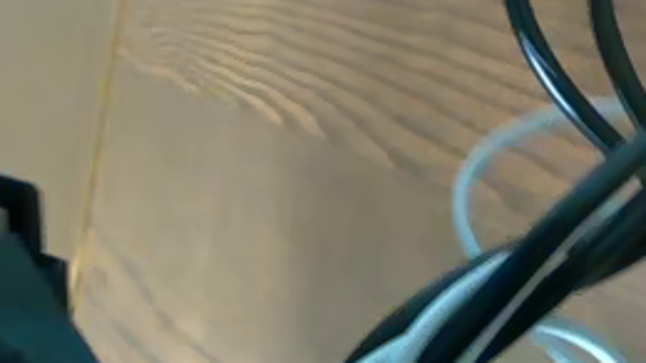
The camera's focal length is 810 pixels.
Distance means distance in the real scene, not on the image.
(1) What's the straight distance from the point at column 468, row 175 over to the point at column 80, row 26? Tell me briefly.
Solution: About 65 cm.
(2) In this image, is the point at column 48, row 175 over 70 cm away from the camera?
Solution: Yes.
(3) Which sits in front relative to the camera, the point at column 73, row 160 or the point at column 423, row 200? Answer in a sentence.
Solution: That would be the point at column 423, row 200.
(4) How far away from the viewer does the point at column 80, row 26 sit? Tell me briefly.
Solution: Around 90 cm.
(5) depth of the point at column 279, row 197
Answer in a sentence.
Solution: The point at column 279, row 197 sits about 53 cm away.
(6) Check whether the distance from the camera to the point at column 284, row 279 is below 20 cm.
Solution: No.
